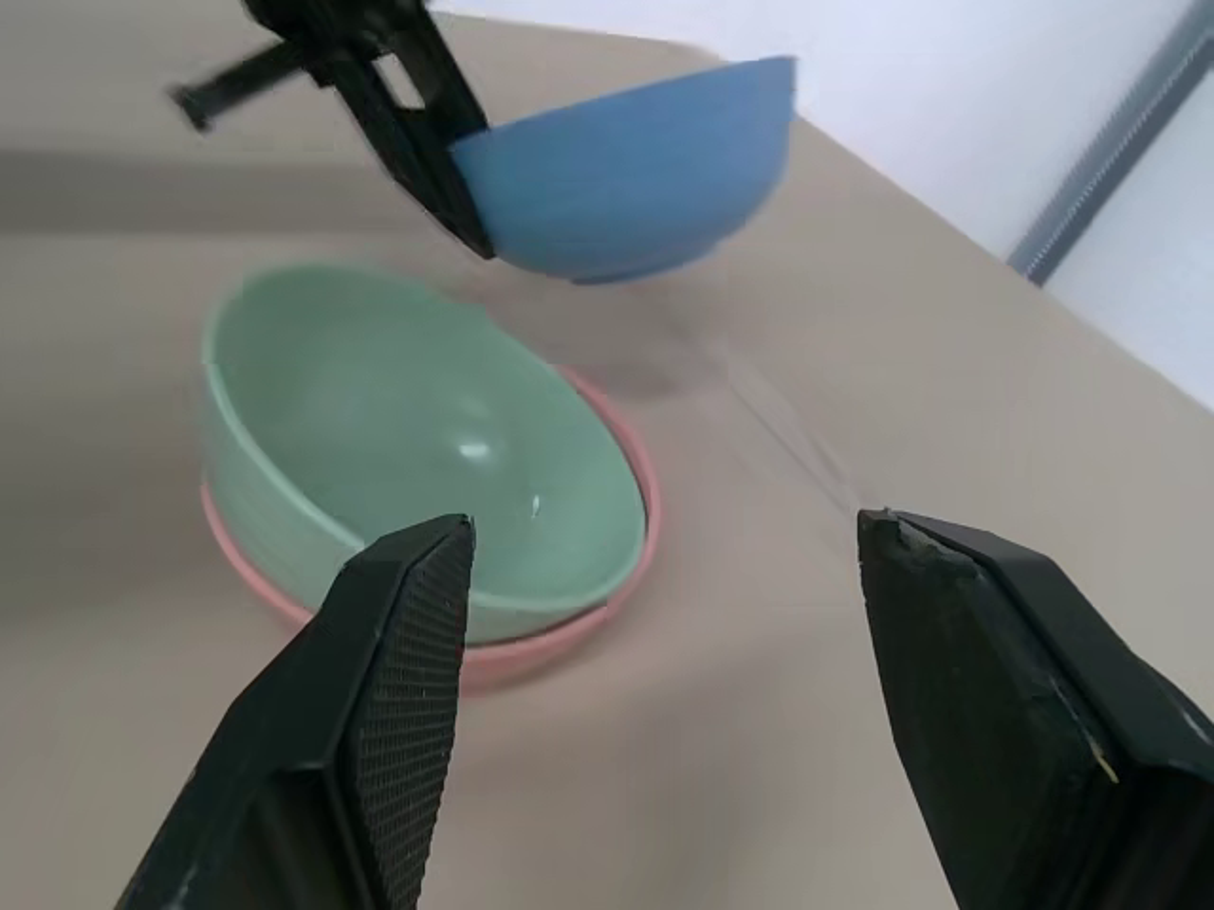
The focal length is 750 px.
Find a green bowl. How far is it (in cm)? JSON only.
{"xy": [444, 421], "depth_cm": 28.9}
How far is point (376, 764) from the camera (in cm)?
6.3
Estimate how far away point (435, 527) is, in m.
0.09
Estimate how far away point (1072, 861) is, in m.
0.06
